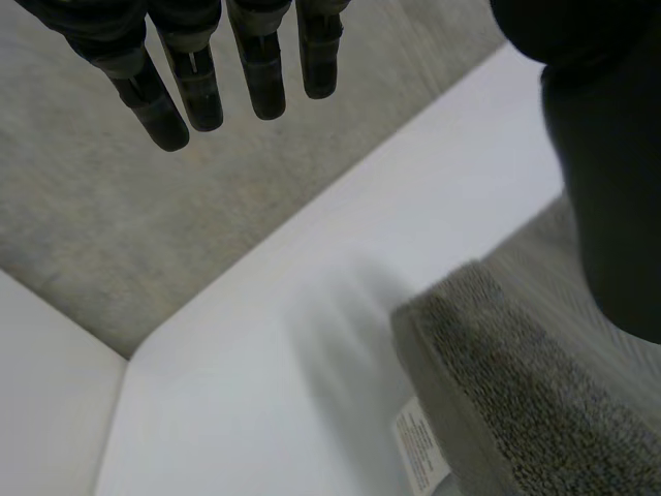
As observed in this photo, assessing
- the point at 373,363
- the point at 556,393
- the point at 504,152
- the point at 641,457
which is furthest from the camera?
the point at 504,152

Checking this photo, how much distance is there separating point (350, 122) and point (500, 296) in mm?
370

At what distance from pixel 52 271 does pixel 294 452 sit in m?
0.420

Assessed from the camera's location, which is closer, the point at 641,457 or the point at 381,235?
the point at 641,457

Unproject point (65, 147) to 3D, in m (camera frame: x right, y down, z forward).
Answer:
(-0.300, -0.118, 0.454)

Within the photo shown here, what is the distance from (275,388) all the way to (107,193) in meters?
0.337

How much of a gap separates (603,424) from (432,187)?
10.14 inches

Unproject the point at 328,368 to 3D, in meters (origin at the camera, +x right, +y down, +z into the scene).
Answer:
(-0.002, 0.081, 0.281)

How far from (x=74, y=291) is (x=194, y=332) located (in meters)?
0.179

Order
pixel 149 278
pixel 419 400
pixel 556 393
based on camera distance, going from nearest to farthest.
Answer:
pixel 556 393
pixel 419 400
pixel 149 278

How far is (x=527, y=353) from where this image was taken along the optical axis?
7.78 inches

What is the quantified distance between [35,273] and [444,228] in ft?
1.587

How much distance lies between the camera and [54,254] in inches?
19.28

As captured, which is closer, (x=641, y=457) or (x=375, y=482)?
(x=641, y=457)

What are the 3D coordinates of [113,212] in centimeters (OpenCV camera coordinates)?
(-26.7, -4.8, 49.2)

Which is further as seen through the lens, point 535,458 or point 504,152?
point 504,152

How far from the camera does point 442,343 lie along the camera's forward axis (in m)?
0.232

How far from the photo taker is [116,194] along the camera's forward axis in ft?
1.596

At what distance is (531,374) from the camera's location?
0.189 meters

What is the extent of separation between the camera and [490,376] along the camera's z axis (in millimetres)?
200

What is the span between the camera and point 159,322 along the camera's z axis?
22.00 inches

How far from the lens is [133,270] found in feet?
1.719

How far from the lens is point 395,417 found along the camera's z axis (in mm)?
219
